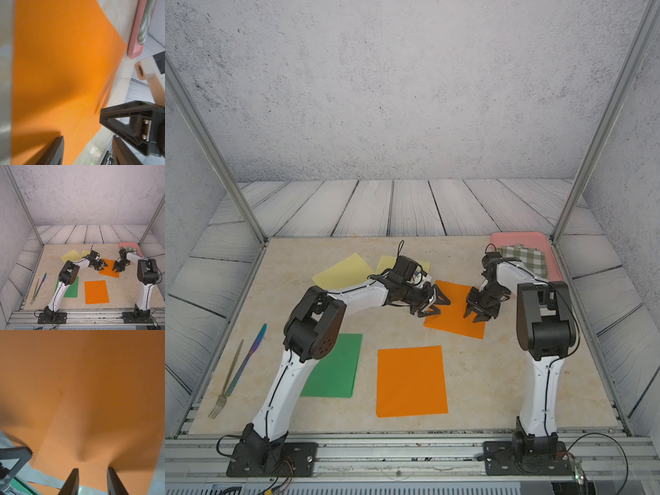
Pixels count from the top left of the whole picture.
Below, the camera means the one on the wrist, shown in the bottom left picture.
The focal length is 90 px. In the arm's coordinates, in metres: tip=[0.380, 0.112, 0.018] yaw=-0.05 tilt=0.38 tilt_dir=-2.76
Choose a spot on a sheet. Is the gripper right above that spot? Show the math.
Sheet: at (92, 380)
Where the gripper would land: (96, 464)
Offset right in the image ≈ -0.004 m
Offset up in the image ≈ 0.082 m
Image right, in the arm's axes = (cos(yaw), sin(yaw)) = (cos(-0.05), sin(-0.05)) = (0.999, -0.050)
Image up, in the arm's axes = (-sin(yaw), cos(yaw)) = (0.050, 0.999)
Move = offset right × image right + offset up × image up = -0.004 × (0.999, -0.050) + 0.082 × (0.050, 0.999) = (0.000, 0.082) m
New position = tip + move = (0.380, 0.112) + (0.000, 0.082) = (0.380, 0.194) m
Distance to move = √(0.000² + 0.082²) = 0.082 m
Lined up (within 0.02 m)? 0.082 ≥ 0.02, so no
